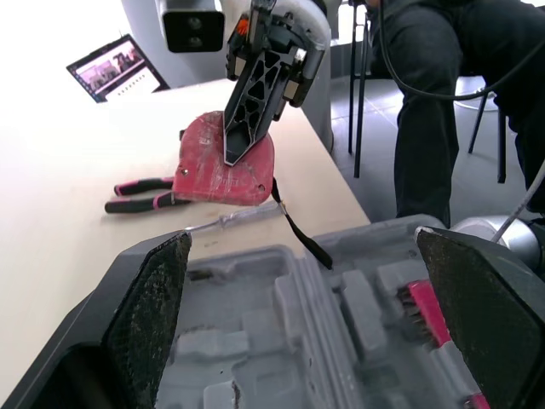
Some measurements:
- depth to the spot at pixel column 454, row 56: 884 mm
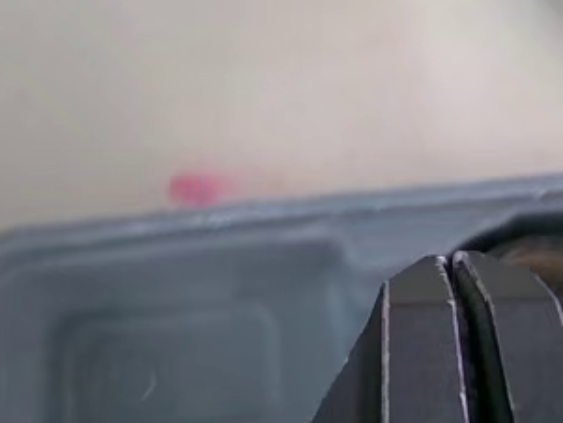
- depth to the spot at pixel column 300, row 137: 133 mm
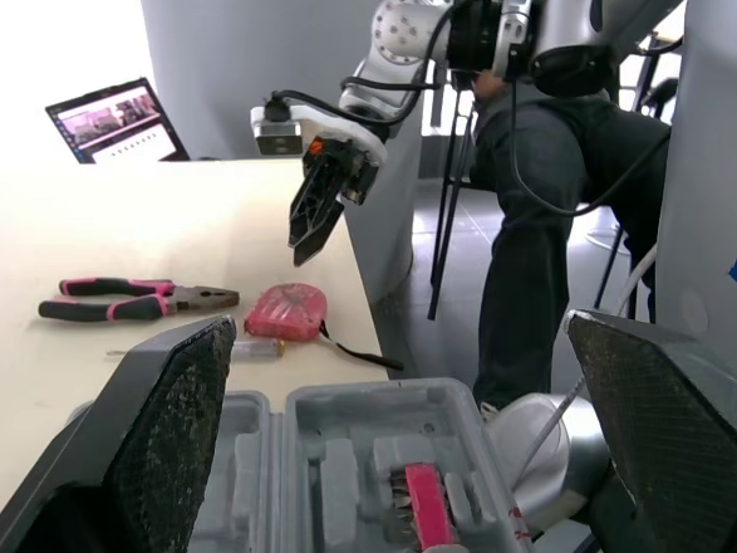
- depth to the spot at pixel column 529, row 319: 939 mm
